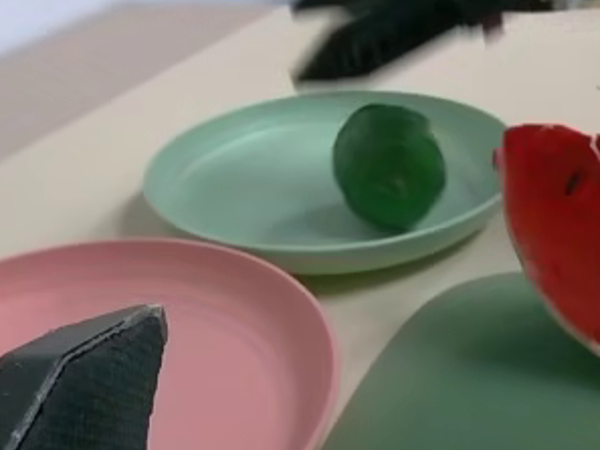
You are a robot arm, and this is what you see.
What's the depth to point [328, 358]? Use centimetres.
27.3 centimetres.
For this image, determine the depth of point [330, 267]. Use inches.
13.4 inches.
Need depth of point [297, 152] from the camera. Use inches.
18.5 inches.
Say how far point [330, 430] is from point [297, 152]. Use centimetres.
23.3 centimetres.
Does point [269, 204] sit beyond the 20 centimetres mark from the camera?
Yes.
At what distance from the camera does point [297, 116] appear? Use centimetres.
49.7 centimetres.
